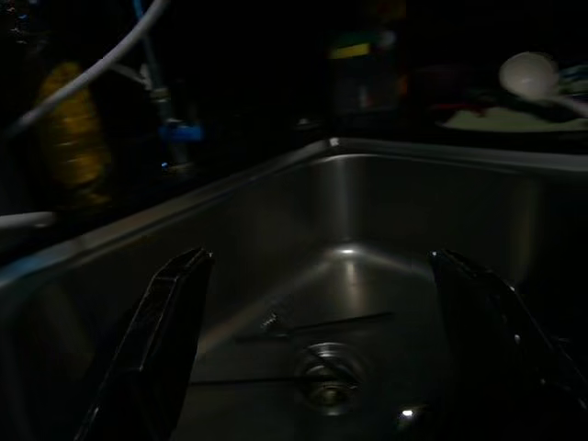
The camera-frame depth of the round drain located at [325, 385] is 46 cm.
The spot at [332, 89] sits 71 cm from the camera.
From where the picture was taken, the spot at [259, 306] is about 56 cm away.
